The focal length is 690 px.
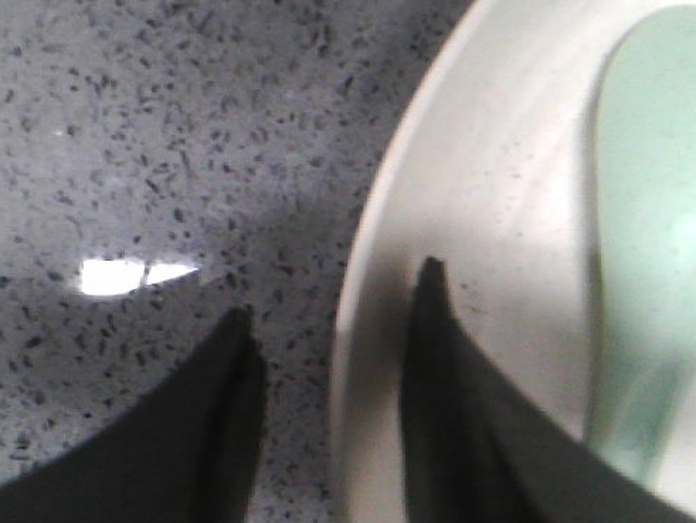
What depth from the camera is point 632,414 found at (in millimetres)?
140

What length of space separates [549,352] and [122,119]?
3.80 inches

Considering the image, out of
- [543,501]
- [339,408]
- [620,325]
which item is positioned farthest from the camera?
[620,325]

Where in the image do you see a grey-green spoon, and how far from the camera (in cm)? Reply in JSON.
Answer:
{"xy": [683, 194], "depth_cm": 12.8}

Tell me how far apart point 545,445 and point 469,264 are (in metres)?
0.058

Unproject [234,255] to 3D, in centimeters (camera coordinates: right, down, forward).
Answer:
(-2.3, -0.1, 14.0)

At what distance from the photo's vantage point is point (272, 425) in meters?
0.145

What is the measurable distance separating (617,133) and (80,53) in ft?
0.341

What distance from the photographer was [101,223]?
0.453 feet

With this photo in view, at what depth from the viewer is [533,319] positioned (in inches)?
5.51

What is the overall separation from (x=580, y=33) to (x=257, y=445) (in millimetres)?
92

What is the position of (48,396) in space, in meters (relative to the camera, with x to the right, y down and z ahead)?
(-0.060, 0.027, 0.142)

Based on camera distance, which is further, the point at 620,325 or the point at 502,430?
the point at 620,325

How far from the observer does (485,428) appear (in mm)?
84

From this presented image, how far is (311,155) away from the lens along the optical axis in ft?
0.451

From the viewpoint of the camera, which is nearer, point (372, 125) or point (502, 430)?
point (502, 430)

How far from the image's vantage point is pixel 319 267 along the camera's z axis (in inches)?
5.54

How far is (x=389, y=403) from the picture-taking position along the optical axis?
4.98 inches
